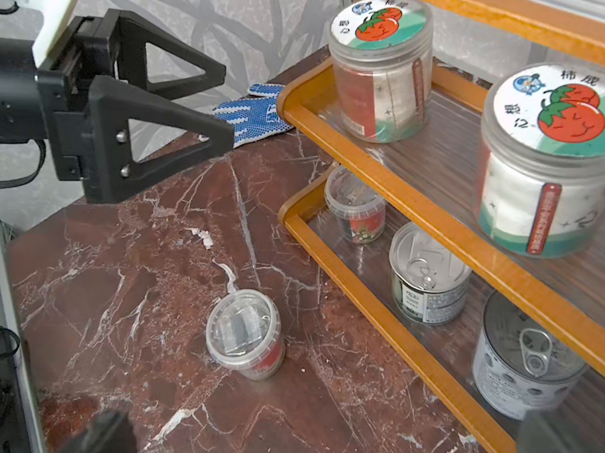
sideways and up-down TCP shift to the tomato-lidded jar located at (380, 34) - right: 4.0 centimeters / up: 5.1 centimeters
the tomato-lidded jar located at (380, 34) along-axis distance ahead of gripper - 27.0 centimeters
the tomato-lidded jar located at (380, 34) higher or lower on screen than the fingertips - higher
